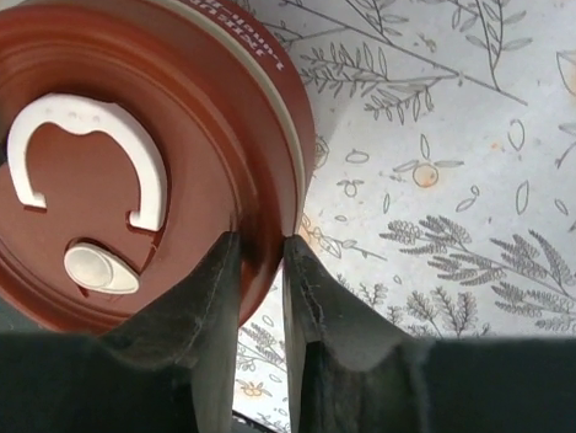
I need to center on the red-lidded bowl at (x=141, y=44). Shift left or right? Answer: left
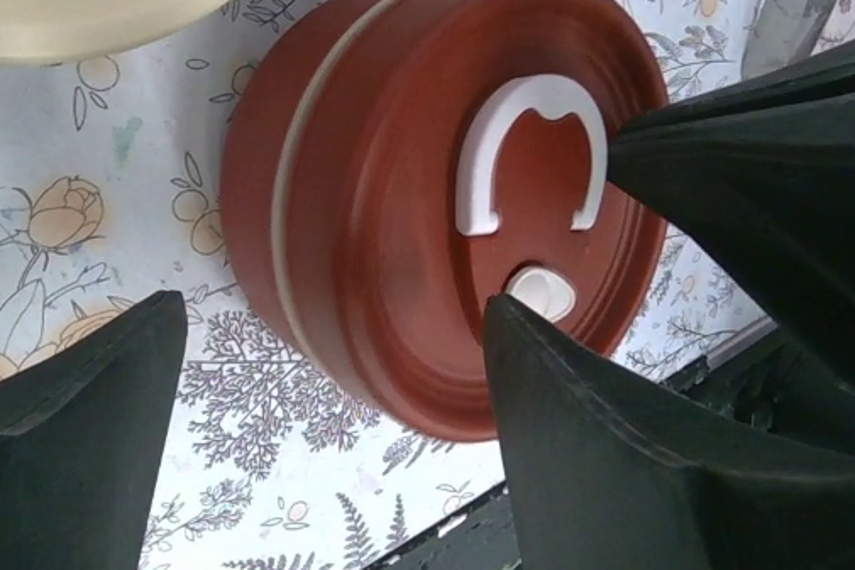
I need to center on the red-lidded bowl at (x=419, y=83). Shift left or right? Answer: right
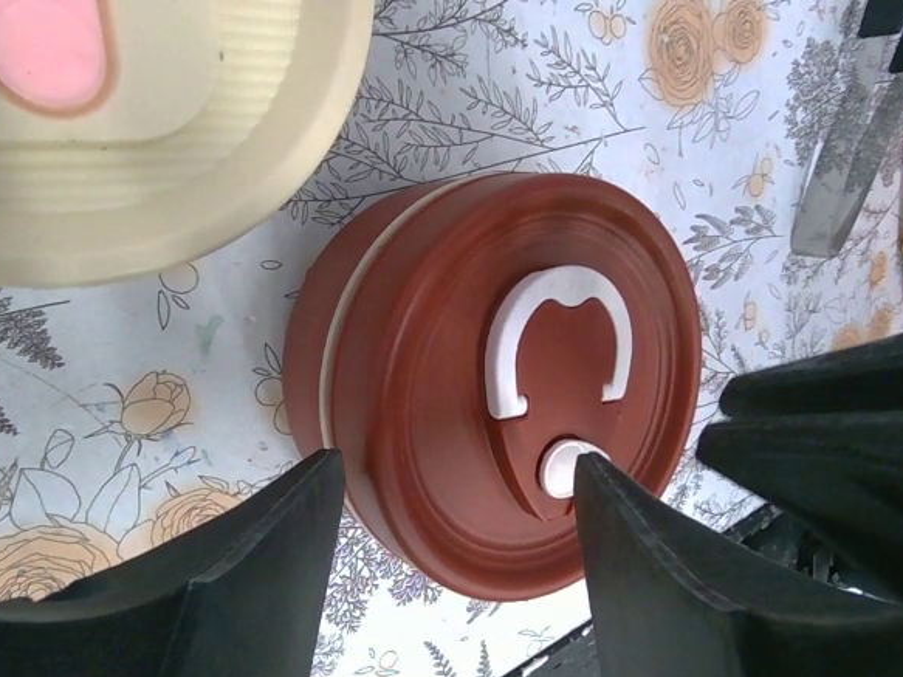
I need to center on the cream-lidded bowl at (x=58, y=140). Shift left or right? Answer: left
